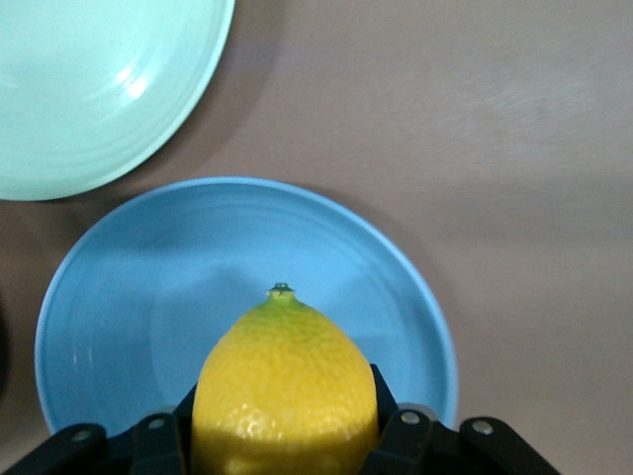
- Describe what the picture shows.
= A black gripper holds a yellow lemon with a greenish tip over a blue plate, with part of a pale green plate nearby on a brownish-grey surface.
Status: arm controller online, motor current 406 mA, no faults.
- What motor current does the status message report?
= 406 mA
- Does the point at (249, 285) sit beyond the 3.6 inches mark from the camera? Return a boolean.
= true
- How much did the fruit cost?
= The photo doesn't show what the fruit cost, so I can't tell.
- Give me the depth of the point at (506, 311). (in inches) Number only.
= 7.3
- For the lemon at pixel (286, 386) and the blue plate at pixel (149, 297), whose distance to the camera is larger?
= blue plate
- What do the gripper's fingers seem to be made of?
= Black plastic, with metal screws
